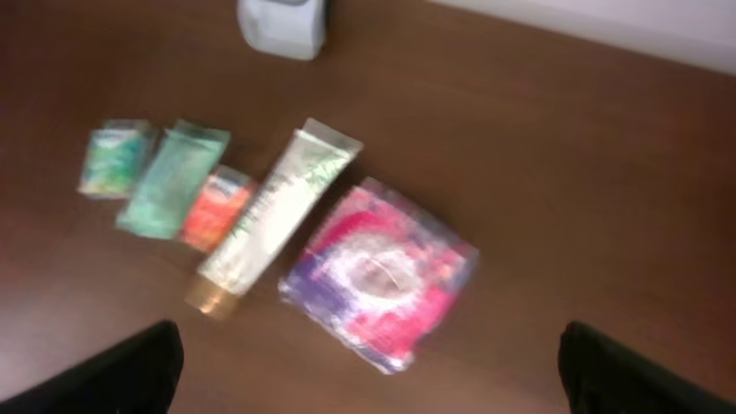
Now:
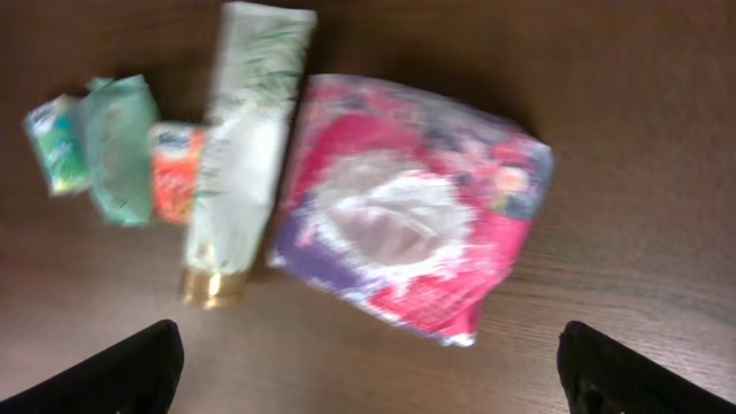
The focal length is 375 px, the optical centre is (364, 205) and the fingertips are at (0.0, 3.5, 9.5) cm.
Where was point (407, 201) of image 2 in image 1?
[391, 266]
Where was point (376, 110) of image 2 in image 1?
[382, 215]
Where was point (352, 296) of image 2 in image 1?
[335, 321]
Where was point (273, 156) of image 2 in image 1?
[292, 224]
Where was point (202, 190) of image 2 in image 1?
[242, 227]
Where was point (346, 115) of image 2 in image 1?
[363, 212]
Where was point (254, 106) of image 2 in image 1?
[298, 189]
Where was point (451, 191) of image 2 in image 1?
[414, 268]
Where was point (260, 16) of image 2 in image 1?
[315, 143]
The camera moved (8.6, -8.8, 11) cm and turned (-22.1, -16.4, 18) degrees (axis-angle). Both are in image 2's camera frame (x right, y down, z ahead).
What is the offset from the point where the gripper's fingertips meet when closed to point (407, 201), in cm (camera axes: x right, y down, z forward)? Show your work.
In image 1: (391, 266)
Lens distortion: small
With the camera's turn undone = (391, 266) rotated by (22.1, 16.4, -18) degrees = (501, 89)
Shift in y = 89 - 201 = -112 px
Pixels from centre = 89 - 205 = -116 px
Depth = (focal length * move down - pixels from centre * move ahead) / shift = (375 * (-8.8) - (-116) * 11) / (-112) = (-3300 - (-1276)) / (-112) = -2024 / (-112) = 18.1 cm
Right of the camera = (x - centre x) * depth / focal length = (407 - 364) * 18.1 / 375 = 2.1 cm
Down from the camera = (y - centre y) * depth / focal length = (201 - 205) * 18.1 / 375 = -0.2 cm
From the fingertips = (right, down, depth) - fingertips = (2.1, -0.2, 18.1) - (0.0, 3.5, 9.5) = (2.1, -3.7, 8.6) cm
Would the fingertips close on that exact spot? no
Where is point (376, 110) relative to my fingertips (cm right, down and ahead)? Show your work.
In image 1: (382, 215)
Lens distortion: small
With the camera's turn undone = (382, 215) rotated by (22.1, 16.4, -18) degrees = (477, 36)
Shift in x = 477 - 376 = 101 px
Pixels from centre = 477 - 364 = 113 px
Depth = (focal length * move right - pixels from centre * move ahead) / shift = (375 * 8.6 - 113 * 11) / 101 = (3225 - 1243) / 101 = 1982 / 101 = 19.6 cm
Right of the camera = (x - centre x) * depth / focal length = (376 - 364) * 19.6 / 375 = 0.6 cm
Down from the camera = (y - centre y) * depth / focal length = (110 - 205) * 19.6 / 375 = -5.0 cm
From the fingertips = (right, down, depth) - fingertips = (0.6, -5.0, 19.6) - (0.0, 3.5, 9.5) = (0.6, -8.5, 10.1) cm
Would the fingertips close on that exact spot? no
